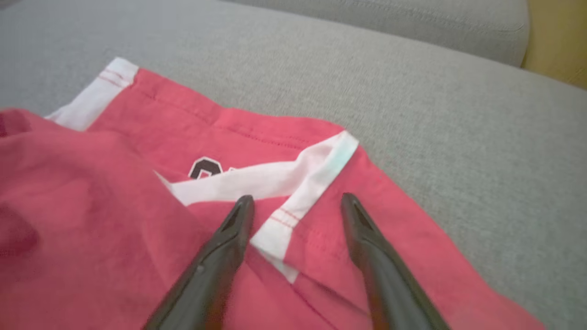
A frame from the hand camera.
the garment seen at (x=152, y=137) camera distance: 0.132 meters
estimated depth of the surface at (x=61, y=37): 0.230 meters
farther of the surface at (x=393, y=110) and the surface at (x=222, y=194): The surface at (x=393, y=110)
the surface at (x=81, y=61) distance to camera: 0.199 meters
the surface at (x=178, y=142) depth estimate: 0.131 meters
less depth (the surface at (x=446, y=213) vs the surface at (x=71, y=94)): The surface at (x=446, y=213)
